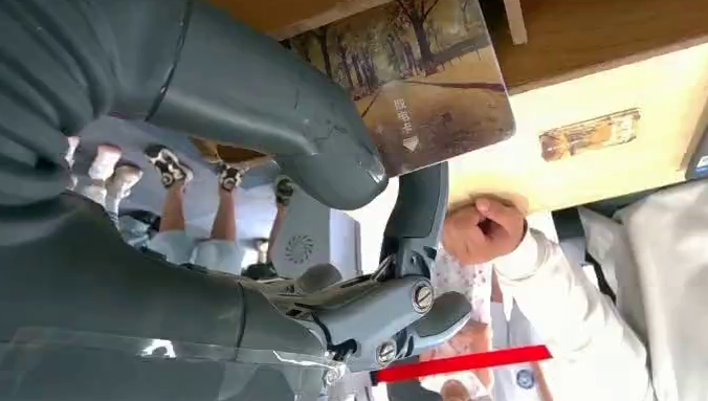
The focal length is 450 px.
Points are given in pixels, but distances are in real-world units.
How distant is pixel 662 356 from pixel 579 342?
0.186 metres

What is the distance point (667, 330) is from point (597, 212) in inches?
9.89

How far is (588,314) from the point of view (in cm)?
69.1

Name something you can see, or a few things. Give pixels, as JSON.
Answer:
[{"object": "card", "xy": [408, 76]}]

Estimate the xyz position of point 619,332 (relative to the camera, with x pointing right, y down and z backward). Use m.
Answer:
(0.443, 0.221, -0.728)

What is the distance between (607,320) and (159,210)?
2133mm

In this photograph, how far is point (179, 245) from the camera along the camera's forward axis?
1.804 m

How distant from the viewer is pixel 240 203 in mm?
2321

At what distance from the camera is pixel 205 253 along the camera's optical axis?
67.89 inches

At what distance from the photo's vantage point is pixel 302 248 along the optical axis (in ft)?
4.622

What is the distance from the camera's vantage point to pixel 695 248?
76.9 centimetres

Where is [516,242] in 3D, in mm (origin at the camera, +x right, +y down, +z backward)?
(208, 53, -565)

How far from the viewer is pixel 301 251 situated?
140.7cm

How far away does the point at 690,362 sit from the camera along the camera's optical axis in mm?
738

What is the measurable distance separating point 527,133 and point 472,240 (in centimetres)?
17.4
